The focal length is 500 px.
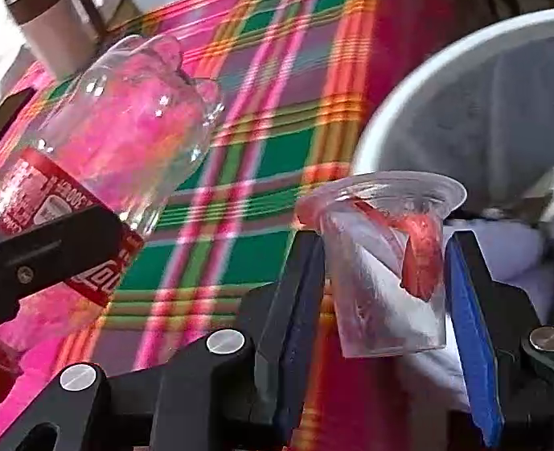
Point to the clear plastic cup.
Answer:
(387, 263)

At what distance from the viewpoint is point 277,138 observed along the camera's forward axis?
0.304m

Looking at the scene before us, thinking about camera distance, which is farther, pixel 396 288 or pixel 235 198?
pixel 235 198

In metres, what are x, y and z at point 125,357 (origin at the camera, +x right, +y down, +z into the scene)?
(-0.081, 0.071, 0.247)

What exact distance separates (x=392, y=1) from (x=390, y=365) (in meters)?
0.307

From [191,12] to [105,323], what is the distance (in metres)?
0.392

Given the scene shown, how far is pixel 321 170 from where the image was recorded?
26.8 cm

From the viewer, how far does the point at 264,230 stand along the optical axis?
10.27 inches

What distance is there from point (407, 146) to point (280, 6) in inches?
10.02

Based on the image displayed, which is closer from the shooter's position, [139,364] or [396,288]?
[396,288]

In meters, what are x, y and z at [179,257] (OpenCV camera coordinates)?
(-0.055, 0.019, 0.277)

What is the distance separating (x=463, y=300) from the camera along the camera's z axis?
3.79 inches

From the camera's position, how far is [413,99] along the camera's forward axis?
10.46 inches

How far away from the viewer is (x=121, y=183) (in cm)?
16.7

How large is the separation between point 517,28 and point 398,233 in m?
0.219

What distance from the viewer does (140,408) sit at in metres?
0.078

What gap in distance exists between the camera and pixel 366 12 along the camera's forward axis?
36.0cm

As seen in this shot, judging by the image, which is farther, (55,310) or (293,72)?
(293,72)
